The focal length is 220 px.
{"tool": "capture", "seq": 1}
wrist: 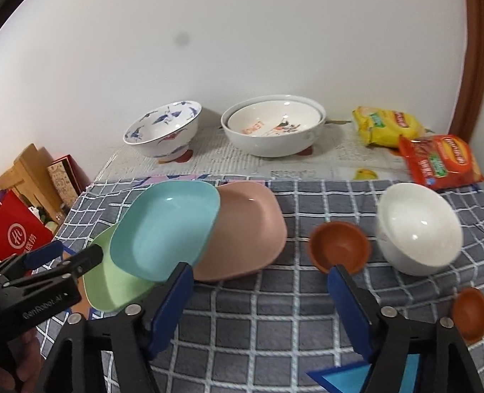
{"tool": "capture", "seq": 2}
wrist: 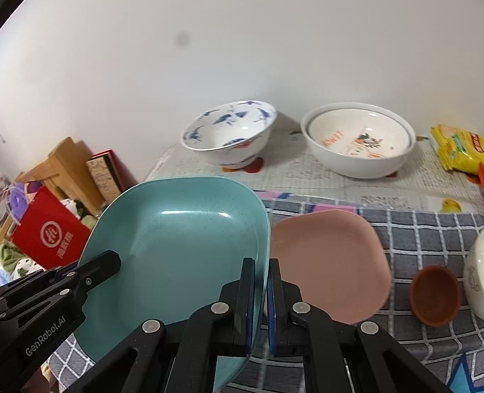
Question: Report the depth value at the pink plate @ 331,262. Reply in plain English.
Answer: Depth: 0.237m.

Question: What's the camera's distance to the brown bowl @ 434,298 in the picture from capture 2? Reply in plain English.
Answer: Roughly 0.155m from the viewpoint.

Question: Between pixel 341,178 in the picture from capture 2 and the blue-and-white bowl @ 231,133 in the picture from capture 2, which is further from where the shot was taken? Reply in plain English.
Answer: The blue-and-white bowl @ 231,133 in the picture from capture 2 is the more distant one.

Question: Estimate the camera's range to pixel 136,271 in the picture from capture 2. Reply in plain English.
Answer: 0.154m.

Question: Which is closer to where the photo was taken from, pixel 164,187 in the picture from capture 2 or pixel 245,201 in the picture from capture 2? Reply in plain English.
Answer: Pixel 245,201 in the picture from capture 2, it seems.

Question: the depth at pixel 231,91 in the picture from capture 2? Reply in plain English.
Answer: That's 0.444m.

